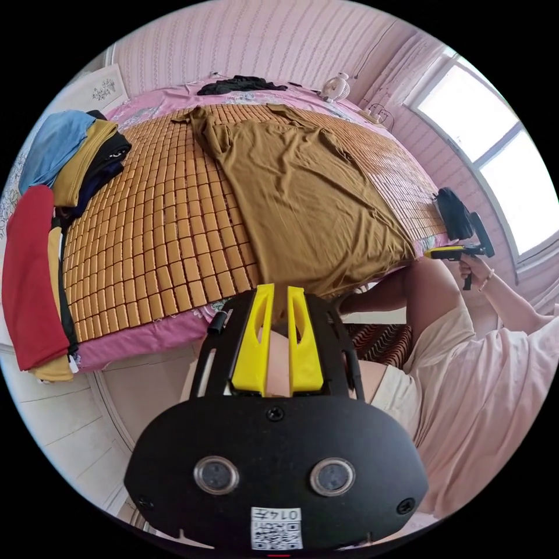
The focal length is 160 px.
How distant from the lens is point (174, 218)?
0.939ft

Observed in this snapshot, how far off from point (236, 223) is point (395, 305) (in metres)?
0.69

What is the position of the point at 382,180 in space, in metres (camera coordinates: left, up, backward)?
(-0.431, 0.441, -0.532)

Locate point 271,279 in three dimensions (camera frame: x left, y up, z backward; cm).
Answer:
(1.7, 1.0, -30.4)

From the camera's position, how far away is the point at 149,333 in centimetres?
24.1

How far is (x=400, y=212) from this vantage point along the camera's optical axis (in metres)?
0.49

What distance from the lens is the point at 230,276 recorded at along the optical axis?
28.9cm

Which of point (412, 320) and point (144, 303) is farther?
point (412, 320)

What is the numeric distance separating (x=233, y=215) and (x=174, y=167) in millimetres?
251

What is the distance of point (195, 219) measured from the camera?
299 millimetres

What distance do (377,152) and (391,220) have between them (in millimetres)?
596

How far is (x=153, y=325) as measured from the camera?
0.24 m

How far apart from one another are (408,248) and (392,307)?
298mm

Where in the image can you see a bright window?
(495, 157)

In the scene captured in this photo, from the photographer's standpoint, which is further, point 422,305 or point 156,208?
point 422,305

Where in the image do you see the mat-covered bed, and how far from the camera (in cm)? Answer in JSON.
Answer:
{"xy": [163, 221], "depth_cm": 27.9}

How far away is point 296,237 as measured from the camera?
1.122 ft

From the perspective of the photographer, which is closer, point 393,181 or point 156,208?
point 156,208

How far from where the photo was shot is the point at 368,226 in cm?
41.2
